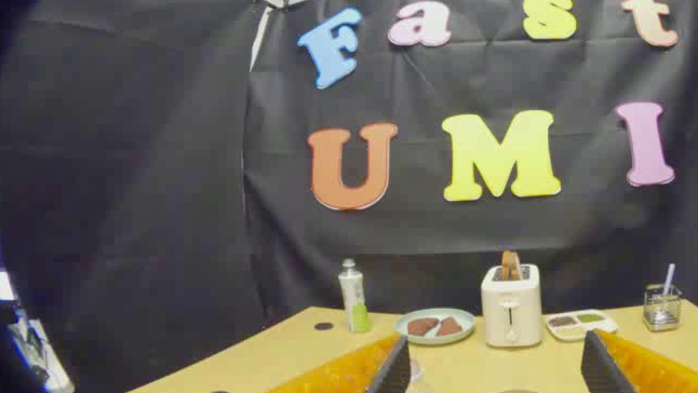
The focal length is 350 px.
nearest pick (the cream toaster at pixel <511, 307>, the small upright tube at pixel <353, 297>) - the cream toaster
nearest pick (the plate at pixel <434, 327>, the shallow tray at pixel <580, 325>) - the shallow tray
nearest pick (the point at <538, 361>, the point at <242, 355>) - the point at <538, 361>
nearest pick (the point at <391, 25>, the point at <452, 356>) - the point at <452, 356>
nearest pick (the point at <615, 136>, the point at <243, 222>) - the point at <615, 136>
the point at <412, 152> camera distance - 104.2 cm
